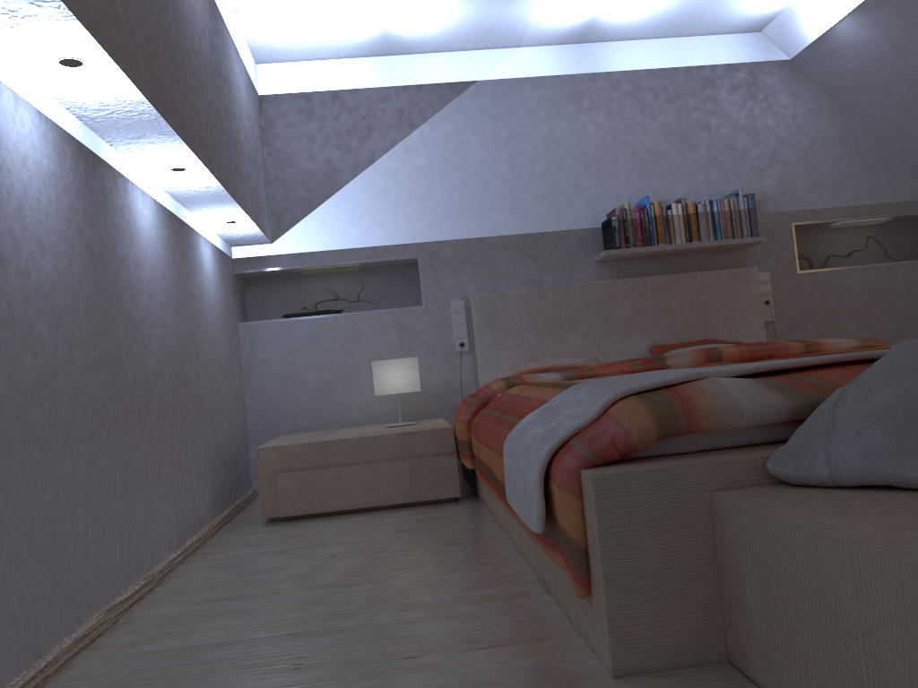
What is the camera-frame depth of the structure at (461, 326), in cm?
444.9
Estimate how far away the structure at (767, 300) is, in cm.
461.0
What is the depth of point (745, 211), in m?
4.434
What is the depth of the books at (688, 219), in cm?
447.5
